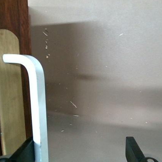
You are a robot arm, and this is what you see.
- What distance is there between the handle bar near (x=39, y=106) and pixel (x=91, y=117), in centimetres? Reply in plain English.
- The real-world distance between the handle bar near (x=39, y=106) and pixel (x=91, y=117) is approximately 16.8 cm.
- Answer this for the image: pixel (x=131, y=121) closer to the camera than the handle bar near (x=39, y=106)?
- no
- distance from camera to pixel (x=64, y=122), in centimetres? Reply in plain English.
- The z-distance from the camera to pixel (x=64, y=122) is 30.2 cm.
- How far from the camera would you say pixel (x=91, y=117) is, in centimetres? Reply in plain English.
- In camera coordinates, pixel (x=91, y=117) has a depth of 27.9 cm.
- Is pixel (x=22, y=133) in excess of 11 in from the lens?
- no
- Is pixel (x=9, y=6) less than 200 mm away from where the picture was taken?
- yes
